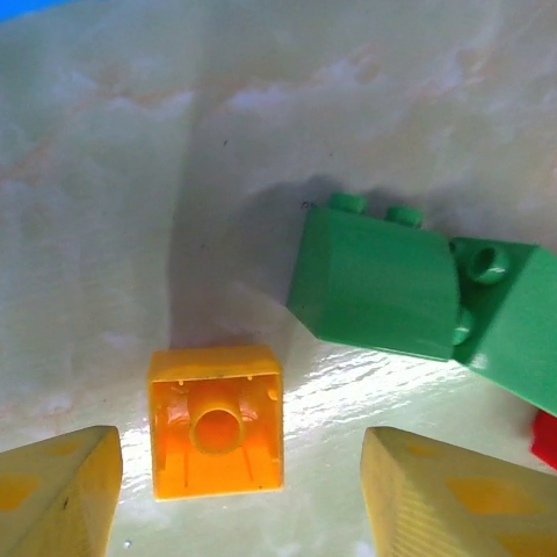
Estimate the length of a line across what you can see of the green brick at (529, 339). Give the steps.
True size ≈ 3.6 cm
Edge pixels: (529, 245), (529, 400)
Size in pixels = 400 - 245 = 155 px
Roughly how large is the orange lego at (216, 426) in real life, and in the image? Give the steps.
True size ≈ 3.6 cm
Edge pixels: (213, 348), (220, 494)
Size in pixels = √((220 - 213)² + (494 - 348)²) = 146 px
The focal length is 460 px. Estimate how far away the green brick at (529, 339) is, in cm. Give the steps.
Depth = focal length · true size / size in pixels = 460 · 3.6 / 155 = 10.7 cm
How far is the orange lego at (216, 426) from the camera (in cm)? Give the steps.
Depth = focal length · true size / size in pixels = 460 · 3.6 / 146 = 11.3 cm
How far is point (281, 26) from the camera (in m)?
0.116
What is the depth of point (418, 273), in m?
0.104
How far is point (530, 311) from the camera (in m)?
0.102
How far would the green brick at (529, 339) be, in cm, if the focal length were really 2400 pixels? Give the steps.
Depth = focal length · true size / size in pixels = 2400 · 3.6 / 155 = 55.7 cm
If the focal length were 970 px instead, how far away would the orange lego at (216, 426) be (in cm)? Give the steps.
Depth = focal length · true size / size in pixels = 970 · 3.6 / 146 = 23.9 cm
